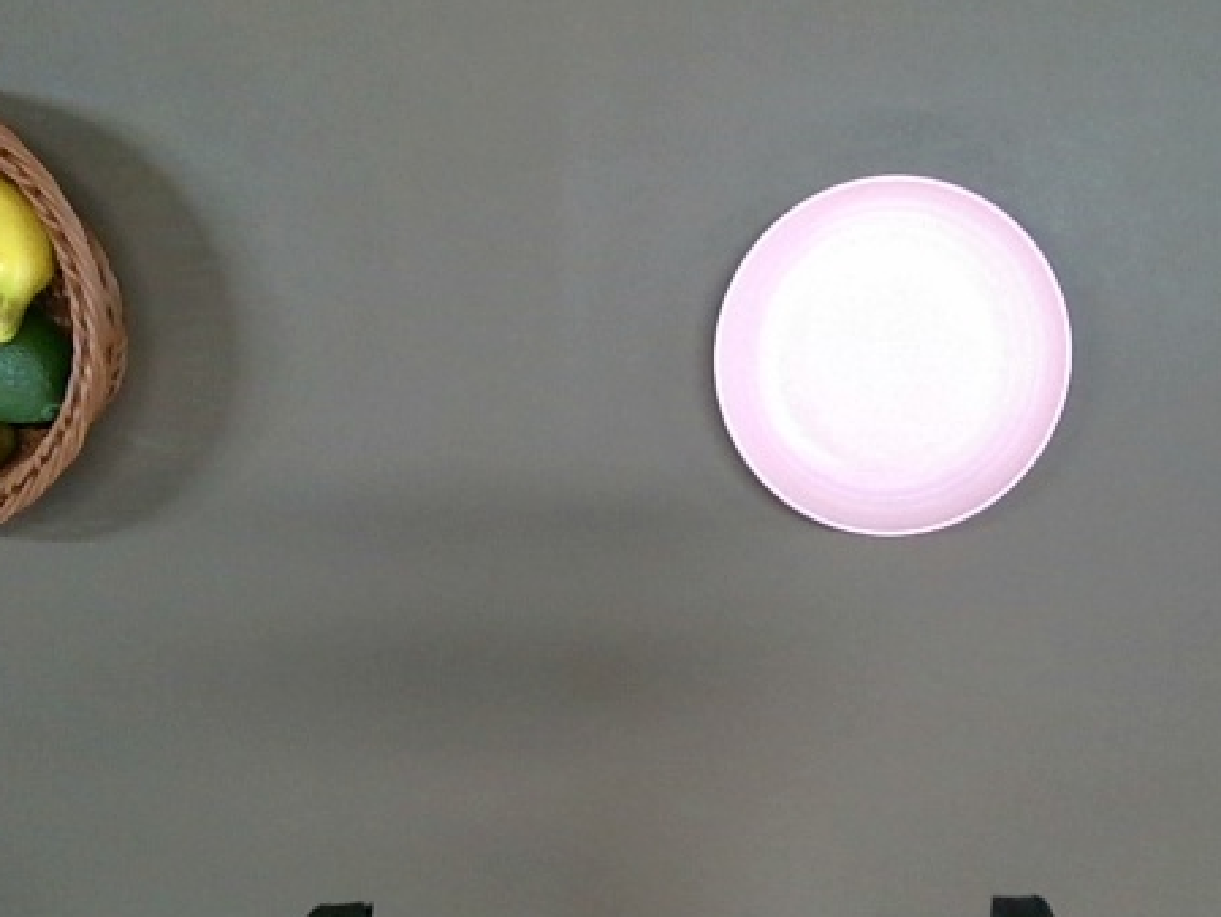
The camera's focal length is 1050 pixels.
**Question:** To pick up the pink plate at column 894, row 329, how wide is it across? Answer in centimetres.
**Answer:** 19.8 cm.

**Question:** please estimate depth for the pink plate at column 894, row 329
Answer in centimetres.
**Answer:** 59.6 cm.

